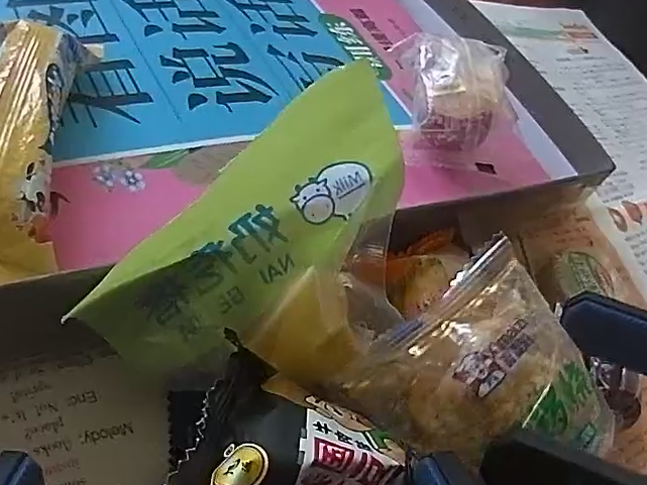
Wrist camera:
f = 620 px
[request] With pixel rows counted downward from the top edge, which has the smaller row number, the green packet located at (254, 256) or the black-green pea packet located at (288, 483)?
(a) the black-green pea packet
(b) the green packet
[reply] (b) the green packet
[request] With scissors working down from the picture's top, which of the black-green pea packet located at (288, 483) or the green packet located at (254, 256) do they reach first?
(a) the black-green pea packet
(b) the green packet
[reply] (b) the green packet
